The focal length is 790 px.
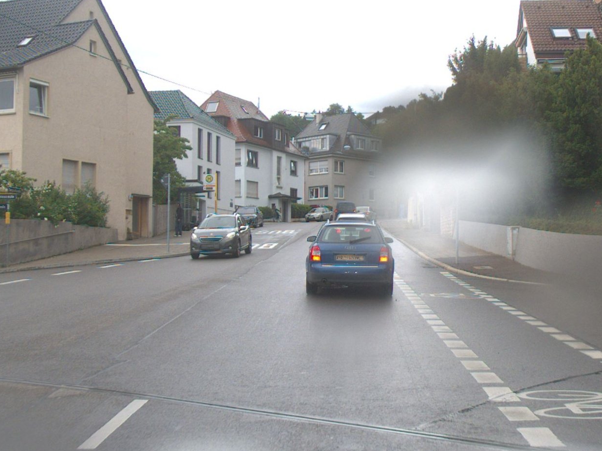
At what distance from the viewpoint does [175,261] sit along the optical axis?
28.0 m

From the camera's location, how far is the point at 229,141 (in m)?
70.8

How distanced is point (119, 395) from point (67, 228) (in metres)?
25.7

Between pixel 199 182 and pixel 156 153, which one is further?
pixel 199 182

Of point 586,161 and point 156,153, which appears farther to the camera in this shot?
point 156,153

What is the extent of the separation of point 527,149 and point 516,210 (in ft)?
16.0

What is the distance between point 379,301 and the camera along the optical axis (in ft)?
48.1

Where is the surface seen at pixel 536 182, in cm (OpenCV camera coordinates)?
(720, -126, 2358)

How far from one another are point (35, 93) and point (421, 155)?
2159 centimetres

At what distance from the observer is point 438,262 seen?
25087 mm

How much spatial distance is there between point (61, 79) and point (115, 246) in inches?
291

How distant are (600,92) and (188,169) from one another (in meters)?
45.6

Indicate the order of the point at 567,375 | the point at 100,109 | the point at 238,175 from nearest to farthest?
the point at 567,375 < the point at 100,109 < the point at 238,175

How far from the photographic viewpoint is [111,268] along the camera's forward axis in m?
25.1

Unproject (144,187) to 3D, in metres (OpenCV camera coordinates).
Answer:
(-8.53, -1.98, 43.85)

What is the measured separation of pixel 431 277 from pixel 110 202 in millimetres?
21423

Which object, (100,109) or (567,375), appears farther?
(100,109)

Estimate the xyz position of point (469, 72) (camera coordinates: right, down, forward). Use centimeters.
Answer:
(768, -668, 3542)

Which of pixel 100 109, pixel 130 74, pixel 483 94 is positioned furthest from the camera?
pixel 130 74

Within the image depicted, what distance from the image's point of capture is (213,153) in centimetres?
6692

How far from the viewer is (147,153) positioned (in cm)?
4408

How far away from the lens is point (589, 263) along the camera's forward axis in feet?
66.9

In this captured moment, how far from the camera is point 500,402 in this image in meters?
6.67
